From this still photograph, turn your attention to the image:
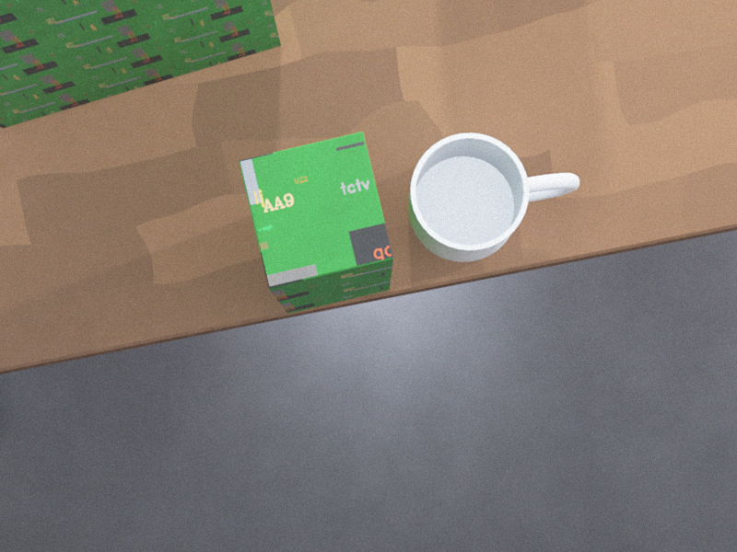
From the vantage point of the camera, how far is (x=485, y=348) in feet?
6.172

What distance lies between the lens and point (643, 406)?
1.875 m

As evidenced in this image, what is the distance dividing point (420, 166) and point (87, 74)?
217 millimetres

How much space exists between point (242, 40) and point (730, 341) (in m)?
0.968

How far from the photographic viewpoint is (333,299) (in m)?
1.077

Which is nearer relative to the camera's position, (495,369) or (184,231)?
(184,231)

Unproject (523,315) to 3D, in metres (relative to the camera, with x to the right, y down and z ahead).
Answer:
(0.176, 0.044, 1.884)

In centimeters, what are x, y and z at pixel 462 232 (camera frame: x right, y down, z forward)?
(6.3, -2.9, 110.9)

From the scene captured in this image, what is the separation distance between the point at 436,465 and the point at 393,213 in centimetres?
80.0

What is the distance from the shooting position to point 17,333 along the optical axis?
1.107 meters

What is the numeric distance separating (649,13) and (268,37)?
10.19 inches

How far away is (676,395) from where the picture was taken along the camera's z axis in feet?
6.155

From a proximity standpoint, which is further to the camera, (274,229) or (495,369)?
(495,369)

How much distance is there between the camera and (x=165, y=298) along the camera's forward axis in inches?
43.66

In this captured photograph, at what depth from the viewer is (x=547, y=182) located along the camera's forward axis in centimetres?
104.6

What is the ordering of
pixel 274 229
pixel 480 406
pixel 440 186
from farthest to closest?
1. pixel 480 406
2. pixel 440 186
3. pixel 274 229

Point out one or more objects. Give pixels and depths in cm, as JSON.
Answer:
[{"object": "box", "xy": [319, 223], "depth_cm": 90.0}]

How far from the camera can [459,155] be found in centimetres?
110.9
